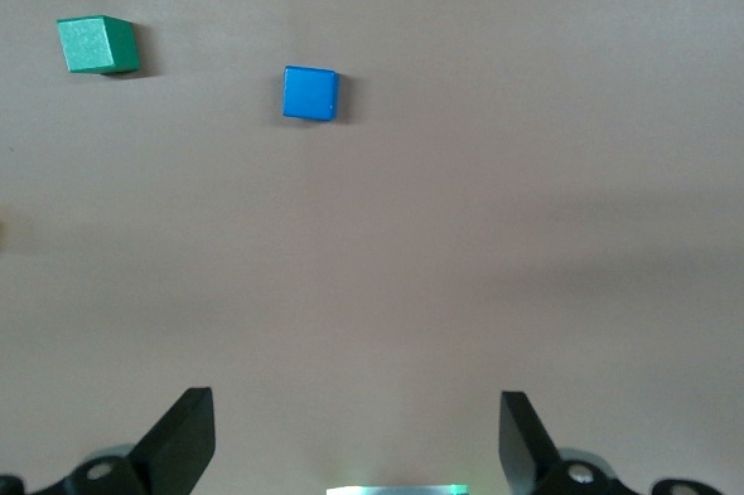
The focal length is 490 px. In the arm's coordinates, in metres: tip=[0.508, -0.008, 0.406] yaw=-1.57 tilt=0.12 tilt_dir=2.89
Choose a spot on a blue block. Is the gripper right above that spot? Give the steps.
Blue block: pixel (312, 95)
Where the gripper would land: (392, 195)
Offset right in the picture: about -0.078 m
Offset up in the picture: about 0.111 m
Picture right, in the arm's axes = (cos(yaw), sin(yaw)) = (cos(-1.57), sin(-1.57)) = (0.001, -1.000)
Picture up, in the arm's axes = (-sin(yaw), cos(yaw)) = (1.000, 0.001)
Move = offset right * picture right + offset up * picture up = -0.078 * (0.001, -1.000) + 0.111 * (1.000, 0.001) = (0.111, 0.078) m
New position = tip + move = (0.508, -0.008) + (0.111, 0.078) = (0.619, 0.070) m
Distance to move = sqrt(0.111^2 + 0.078^2) = 0.136 m
Lined up (within 0.02 m)? 0.136 >= 0.02, so no
